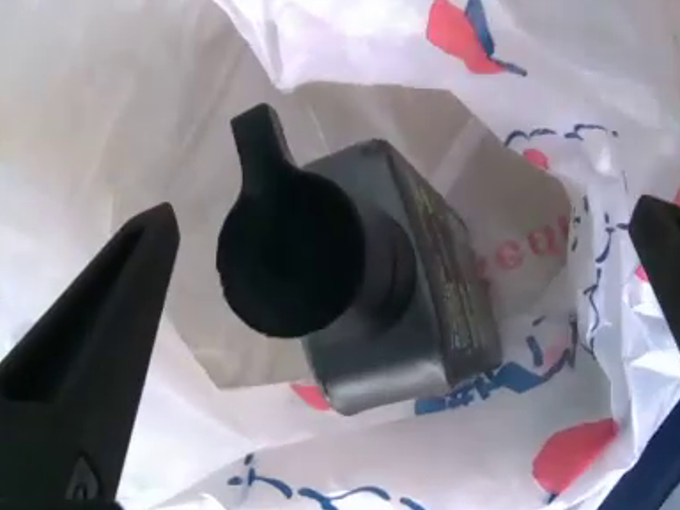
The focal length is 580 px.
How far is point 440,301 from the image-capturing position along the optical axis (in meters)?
0.136

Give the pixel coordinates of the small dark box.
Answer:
(367, 278)

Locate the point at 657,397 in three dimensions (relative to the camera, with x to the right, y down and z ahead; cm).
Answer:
(7.4, 3.3, 13.2)

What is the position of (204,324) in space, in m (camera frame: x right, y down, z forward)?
(-0.059, 0.031, 0.258)

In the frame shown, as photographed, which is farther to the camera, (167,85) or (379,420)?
(167,85)

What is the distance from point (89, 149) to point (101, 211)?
1.25 inches

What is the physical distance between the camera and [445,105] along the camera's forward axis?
0.761 feet

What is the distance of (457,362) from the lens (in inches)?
5.37

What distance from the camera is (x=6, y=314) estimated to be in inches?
8.54

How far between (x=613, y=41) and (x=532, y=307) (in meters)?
0.097

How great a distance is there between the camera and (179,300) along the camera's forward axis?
0.266m

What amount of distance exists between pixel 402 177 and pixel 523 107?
35 millimetres

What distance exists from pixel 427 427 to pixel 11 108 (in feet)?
0.747

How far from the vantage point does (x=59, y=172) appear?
267mm

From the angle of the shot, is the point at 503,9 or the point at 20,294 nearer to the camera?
the point at 503,9

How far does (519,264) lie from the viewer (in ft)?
0.686

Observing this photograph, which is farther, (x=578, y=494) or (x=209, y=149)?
(x=209, y=149)

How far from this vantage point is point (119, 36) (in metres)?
0.276
